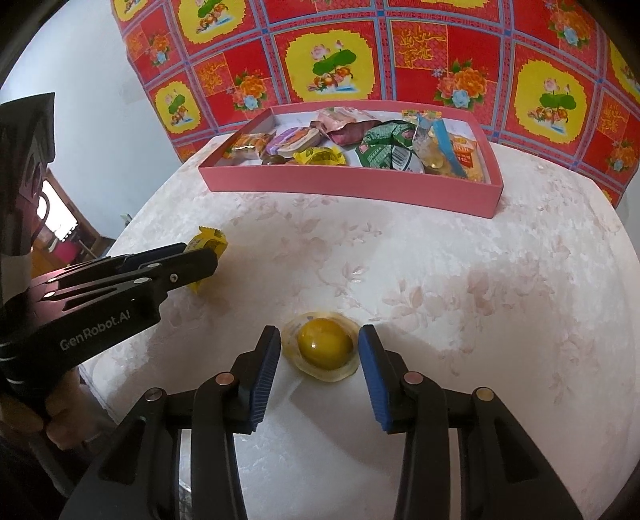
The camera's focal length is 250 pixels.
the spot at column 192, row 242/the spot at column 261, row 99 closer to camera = spot at column 192, row 242
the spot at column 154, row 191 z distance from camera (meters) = 0.60
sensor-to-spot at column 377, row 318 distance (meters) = 0.13
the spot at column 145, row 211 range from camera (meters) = 0.26
